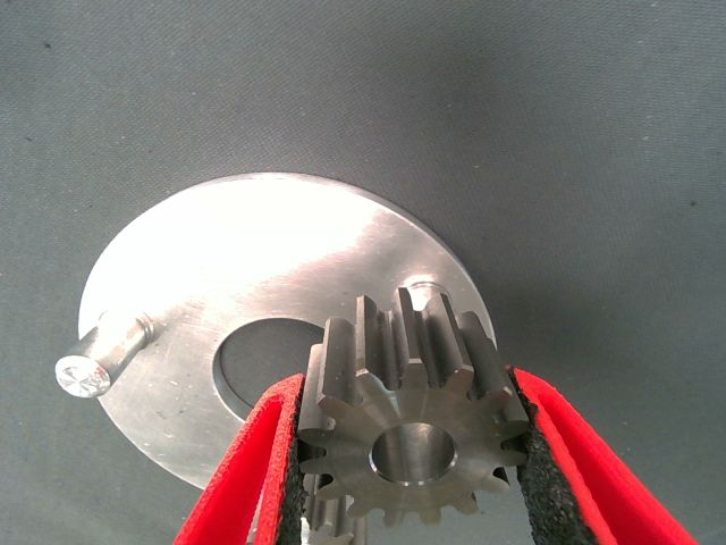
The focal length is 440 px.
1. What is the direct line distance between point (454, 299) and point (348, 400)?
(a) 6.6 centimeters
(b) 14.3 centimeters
a
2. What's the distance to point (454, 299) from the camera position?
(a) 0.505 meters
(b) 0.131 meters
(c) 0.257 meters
b
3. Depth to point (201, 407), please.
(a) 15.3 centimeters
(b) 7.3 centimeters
a
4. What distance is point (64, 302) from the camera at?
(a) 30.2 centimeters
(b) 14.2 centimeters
b
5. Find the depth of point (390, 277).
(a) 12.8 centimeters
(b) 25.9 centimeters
a
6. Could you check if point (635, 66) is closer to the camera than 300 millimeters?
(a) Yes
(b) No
a
